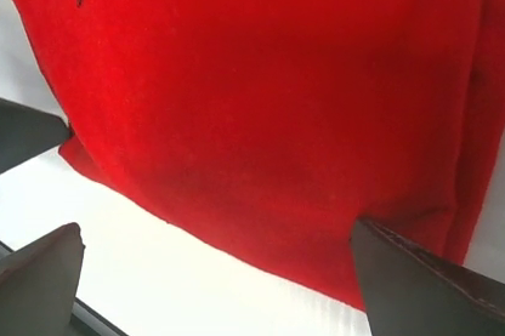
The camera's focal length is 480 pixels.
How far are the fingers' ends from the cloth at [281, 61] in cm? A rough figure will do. 6
